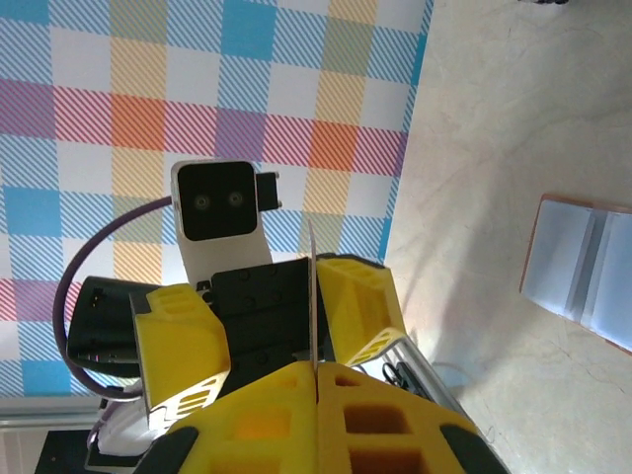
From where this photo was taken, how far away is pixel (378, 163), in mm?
769 millimeters
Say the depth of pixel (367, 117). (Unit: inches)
29.0 inches
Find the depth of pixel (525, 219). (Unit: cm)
40.2 centimeters
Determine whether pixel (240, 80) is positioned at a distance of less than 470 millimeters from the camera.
No
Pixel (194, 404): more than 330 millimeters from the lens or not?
No
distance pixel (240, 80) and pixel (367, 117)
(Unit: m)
0.244 meters
